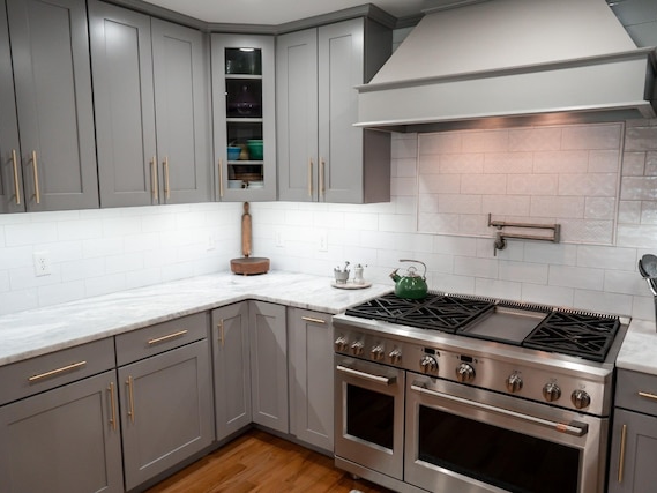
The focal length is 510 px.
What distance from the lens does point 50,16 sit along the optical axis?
2.30 metres

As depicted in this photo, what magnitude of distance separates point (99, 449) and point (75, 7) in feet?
6.73

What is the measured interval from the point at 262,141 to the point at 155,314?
4.22ft

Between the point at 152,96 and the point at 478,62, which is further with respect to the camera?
the point at 152,96

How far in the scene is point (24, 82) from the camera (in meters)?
2.22

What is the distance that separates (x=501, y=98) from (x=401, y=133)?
0.90 m

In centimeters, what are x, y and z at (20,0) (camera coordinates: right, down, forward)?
(-133, -106, 218)

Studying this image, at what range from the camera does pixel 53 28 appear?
231 cm

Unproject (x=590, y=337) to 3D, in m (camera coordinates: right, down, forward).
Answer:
(1.11, 0.39, 2.16)

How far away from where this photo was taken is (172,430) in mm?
2618

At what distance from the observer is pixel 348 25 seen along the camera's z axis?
111 inches

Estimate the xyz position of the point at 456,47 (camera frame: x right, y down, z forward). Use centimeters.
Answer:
(60, -92, 236)

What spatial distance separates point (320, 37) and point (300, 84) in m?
0.29

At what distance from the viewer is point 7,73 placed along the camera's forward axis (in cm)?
216

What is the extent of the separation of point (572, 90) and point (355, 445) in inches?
75.9

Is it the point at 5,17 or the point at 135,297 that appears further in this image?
the point at 135,297

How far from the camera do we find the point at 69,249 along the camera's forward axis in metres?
2.76

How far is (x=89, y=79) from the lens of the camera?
248 cm

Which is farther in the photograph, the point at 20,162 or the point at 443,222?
the point at 443,222

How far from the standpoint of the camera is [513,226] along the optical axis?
2695 millimetres

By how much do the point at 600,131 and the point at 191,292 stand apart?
7.62 ft
